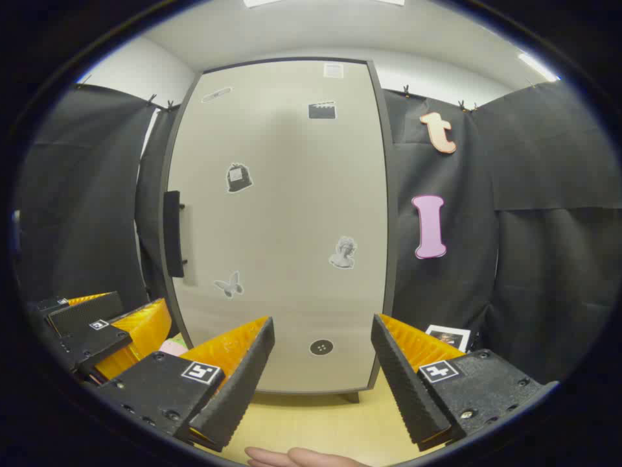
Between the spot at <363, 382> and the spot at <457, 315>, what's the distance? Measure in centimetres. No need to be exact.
75 cm
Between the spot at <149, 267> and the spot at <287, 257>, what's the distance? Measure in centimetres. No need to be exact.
87 cm
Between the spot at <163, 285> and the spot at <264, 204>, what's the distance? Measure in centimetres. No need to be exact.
84 cm
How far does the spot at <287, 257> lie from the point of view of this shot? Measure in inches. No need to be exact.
12 in
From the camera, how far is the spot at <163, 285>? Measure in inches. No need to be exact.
30 in
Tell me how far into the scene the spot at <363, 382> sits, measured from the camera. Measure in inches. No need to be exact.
13 in
